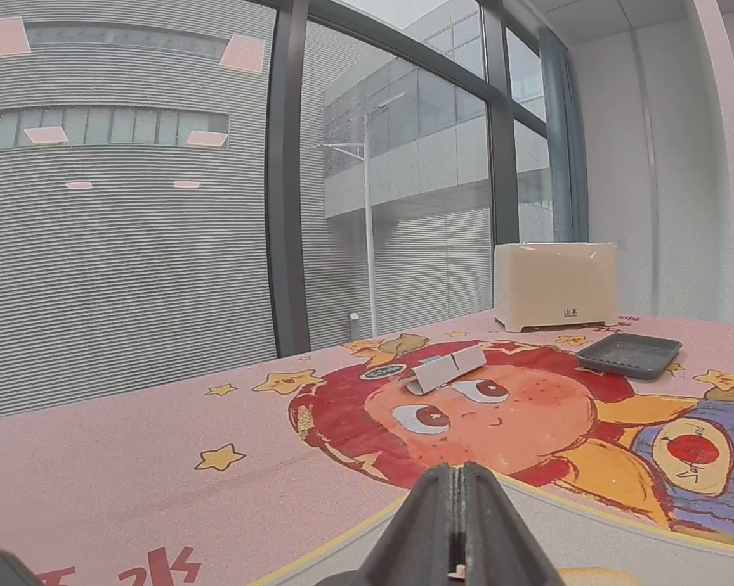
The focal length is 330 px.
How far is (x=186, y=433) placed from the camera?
10.85 inches

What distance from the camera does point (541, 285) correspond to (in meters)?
0.519

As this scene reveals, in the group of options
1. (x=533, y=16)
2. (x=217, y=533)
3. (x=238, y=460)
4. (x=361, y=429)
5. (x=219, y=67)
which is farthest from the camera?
(x=533, y=16)

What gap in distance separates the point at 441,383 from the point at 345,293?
1.079 metres

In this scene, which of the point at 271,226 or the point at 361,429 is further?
the point at 271,226

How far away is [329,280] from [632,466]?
1254mm

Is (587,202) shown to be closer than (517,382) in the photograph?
No

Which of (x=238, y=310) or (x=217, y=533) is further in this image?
(x=238, y=310)

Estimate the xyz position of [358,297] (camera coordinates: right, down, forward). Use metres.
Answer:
(-0.037, 0.019, 1.435)

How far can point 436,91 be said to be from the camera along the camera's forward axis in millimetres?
1629

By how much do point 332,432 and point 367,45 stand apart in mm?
1702

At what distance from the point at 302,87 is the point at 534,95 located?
211.8 centimetres

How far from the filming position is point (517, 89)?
84.55 inches

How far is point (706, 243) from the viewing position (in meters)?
1.536

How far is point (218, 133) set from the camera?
1.100 metres

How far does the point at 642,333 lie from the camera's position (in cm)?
41.8

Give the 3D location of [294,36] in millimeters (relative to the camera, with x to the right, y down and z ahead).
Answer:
(-320, -957, 1072)

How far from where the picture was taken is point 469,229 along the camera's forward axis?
1823 millimetres

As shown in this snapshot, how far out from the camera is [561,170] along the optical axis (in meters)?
2.134

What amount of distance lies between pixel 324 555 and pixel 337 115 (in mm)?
1480

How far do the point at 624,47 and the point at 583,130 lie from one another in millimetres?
876

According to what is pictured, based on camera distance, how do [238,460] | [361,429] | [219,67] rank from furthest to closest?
[219,67]
[361,429]
[238,460]

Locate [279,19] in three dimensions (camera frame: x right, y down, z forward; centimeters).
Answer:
(-41.4, -109.5, 112.2)
